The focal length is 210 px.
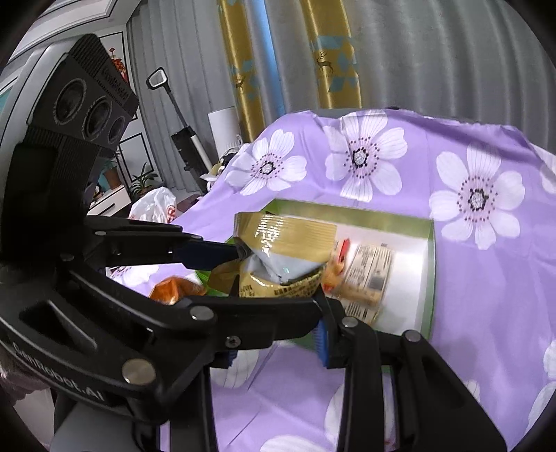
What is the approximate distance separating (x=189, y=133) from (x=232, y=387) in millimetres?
1372

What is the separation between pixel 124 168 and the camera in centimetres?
178.6

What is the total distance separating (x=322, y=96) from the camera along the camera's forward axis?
0.84 metres

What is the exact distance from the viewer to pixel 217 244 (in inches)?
4.87

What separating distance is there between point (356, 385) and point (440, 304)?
0.26m

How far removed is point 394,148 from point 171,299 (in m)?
0.52

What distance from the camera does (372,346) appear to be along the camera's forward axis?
60 mm

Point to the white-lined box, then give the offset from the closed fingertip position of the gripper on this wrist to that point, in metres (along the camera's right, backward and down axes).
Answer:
(430, 278), offset (0.167, -0.060, 0.021)

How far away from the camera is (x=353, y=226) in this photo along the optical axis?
32.4 cm

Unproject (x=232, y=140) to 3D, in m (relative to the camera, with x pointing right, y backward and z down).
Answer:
(-0.260, -1.105, -0.481)

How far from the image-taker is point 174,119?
1503 millimetres

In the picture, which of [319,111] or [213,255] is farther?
[319,111]

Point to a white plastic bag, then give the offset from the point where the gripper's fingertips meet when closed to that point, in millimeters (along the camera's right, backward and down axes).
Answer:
(156,205), offset (-497, -627, -123)

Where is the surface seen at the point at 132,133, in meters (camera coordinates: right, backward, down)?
(-1.603, -1.753, -1.018)

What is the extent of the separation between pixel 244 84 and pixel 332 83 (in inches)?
21.14

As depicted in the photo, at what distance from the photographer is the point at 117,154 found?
1664 mm

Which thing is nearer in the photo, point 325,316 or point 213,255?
point 325,316

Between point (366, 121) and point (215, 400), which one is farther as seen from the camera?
point (366, 121)

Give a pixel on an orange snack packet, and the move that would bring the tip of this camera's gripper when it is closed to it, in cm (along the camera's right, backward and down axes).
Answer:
(170, 288), offset (-15.8, -14.1, 5.3)

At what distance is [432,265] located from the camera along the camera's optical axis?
193 millimetres
